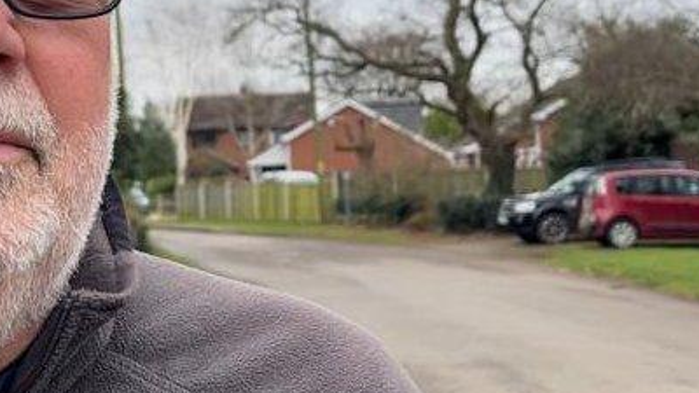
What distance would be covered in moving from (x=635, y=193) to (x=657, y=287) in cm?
717

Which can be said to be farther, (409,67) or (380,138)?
(380,138)

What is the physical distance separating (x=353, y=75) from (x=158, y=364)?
30.8 meters

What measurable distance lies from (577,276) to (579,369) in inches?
361

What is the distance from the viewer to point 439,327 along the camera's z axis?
13.3m

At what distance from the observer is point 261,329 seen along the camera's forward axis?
172 centimetres

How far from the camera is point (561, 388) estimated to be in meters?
9.76

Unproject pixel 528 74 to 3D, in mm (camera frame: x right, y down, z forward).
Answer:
(4593, -3179, 31764)

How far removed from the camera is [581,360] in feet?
36.4

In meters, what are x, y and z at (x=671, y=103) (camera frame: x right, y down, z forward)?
(8.01, -2.35, 31.16)

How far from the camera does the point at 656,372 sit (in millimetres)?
10406

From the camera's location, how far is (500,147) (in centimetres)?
3179

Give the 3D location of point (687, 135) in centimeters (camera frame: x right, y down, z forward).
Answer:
(885, -165, 3295)

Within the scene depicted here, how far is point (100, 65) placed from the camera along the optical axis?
162 centimetres

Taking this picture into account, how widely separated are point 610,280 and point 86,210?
17.9m

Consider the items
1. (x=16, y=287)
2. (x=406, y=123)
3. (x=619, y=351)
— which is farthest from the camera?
(x=406, y=123)

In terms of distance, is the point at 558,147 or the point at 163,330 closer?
the point at 163,330

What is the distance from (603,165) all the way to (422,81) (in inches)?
209

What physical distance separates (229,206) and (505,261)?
28.4 metres

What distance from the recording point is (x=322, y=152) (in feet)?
215

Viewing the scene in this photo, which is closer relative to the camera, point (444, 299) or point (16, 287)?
point (16, 287)

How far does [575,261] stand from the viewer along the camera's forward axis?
21.7 metres

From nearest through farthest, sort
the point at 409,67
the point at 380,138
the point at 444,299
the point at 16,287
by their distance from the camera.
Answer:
the point at 16,287 → the point at 444,299 → the point at 409,67 → the point at 380,138
